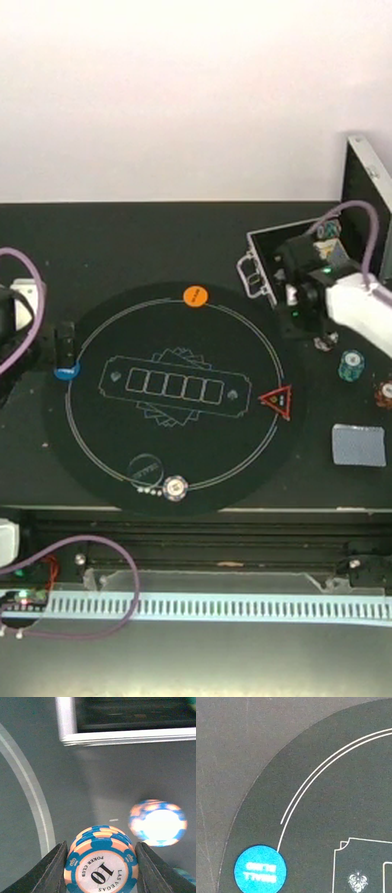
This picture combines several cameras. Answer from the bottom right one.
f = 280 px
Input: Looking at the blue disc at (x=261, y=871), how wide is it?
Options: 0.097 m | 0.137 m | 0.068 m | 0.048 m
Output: 0.048 m
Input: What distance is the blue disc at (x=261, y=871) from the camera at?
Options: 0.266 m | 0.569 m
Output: 0.266 m
